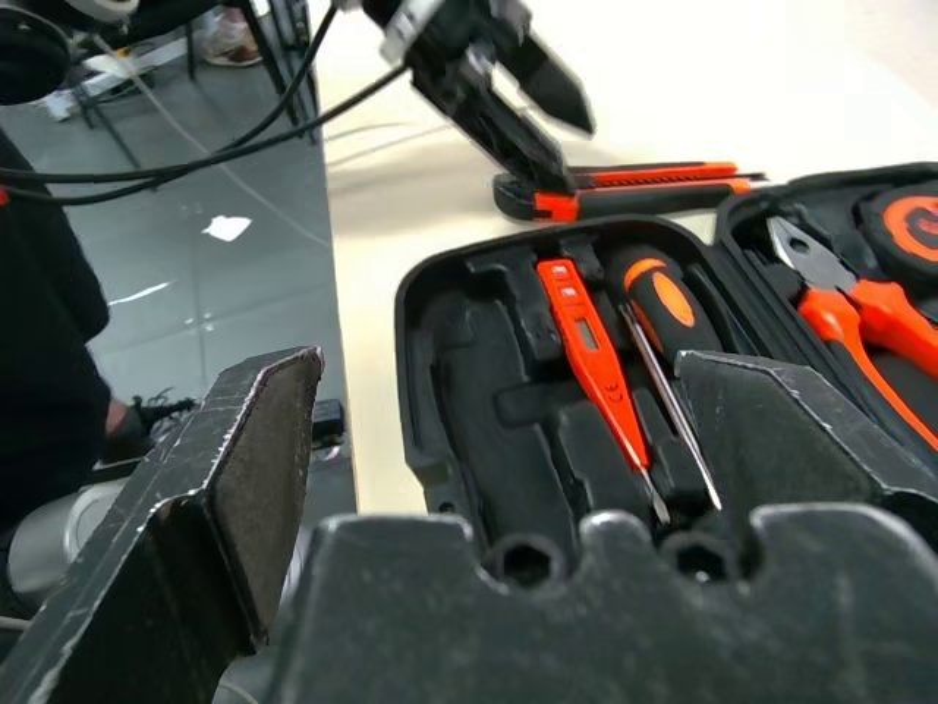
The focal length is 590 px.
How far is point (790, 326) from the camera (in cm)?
22.2
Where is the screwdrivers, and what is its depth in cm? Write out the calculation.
Location: (594, 354)
Edge pixels: (590, 399), (627, 381)
Size in pixels = √((627 − 590)² + (399 − 381)²) = 41 px
Actual size ≈ 1.6 cm
Depth = focal length × actual size / size in pixels = 590 × 1.6 / 41 = 23.0 cm
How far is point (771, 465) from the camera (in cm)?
7.5
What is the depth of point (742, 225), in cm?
27.0
